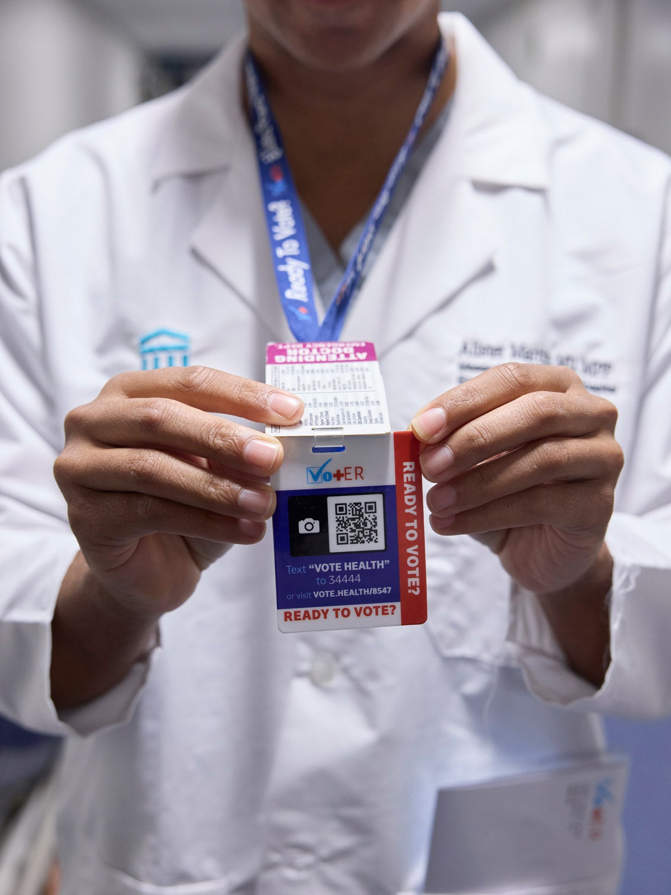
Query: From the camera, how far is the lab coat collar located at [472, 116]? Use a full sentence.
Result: The lab coat collar located at [472, 116] has a depth from the camera of 0.804 metres.
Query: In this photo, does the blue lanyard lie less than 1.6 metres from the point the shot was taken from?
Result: yep
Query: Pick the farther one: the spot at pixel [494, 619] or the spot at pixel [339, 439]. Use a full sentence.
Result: From the camera's viewpoint, the farther of the spot at pixel [494, 619] and the spot at pixel [339, 439] is the spot at pixel [494, 619].
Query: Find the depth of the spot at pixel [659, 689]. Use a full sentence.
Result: The distance between the lens and the spot at pixel [659, 689] is 0.725 metres.
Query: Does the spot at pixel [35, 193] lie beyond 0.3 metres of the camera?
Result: yep
